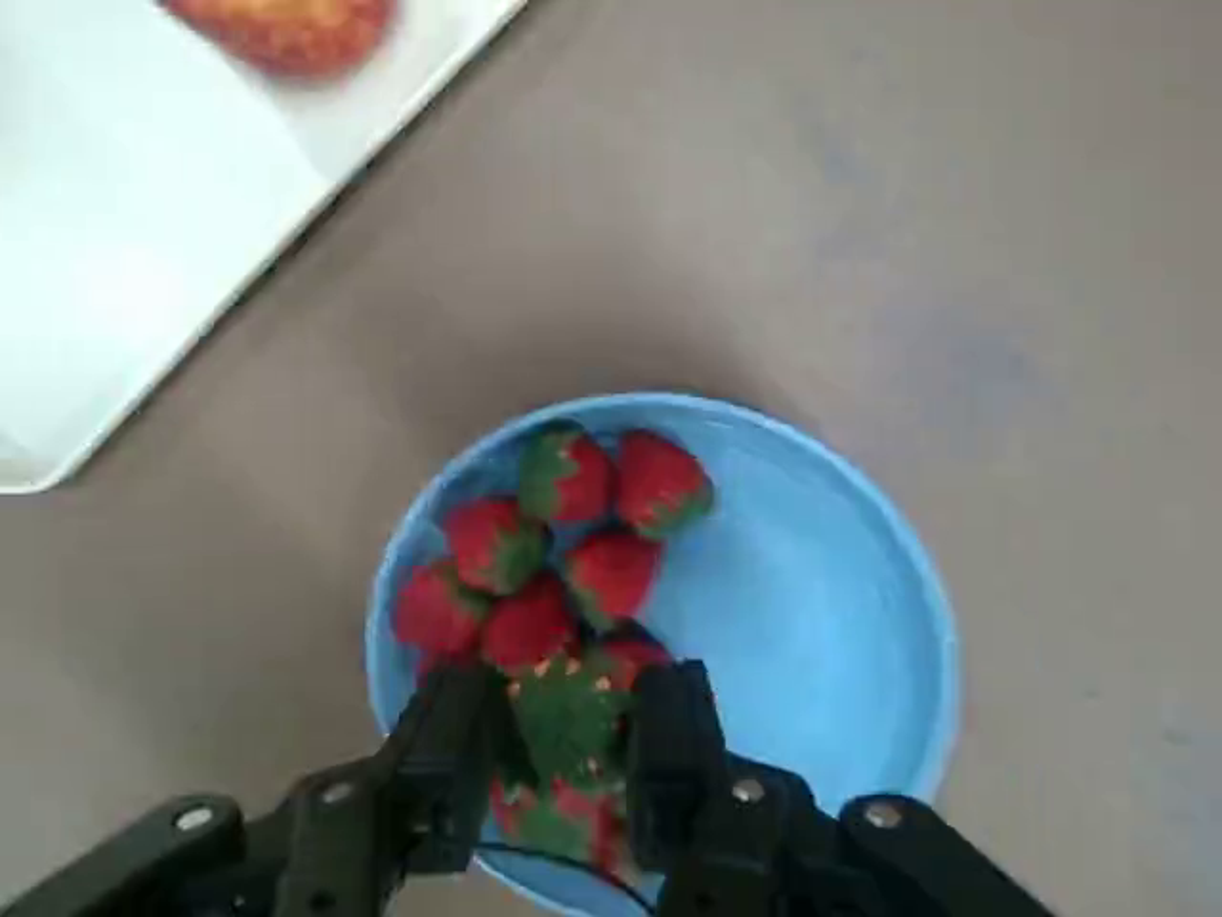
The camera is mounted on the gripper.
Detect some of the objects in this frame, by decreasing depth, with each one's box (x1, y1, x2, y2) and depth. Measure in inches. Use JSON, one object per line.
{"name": "blue bowl", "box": [367, 394, 959, 917], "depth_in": 10.2}
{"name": "white tray", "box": [0, 0, 525, 493], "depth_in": 10.0}

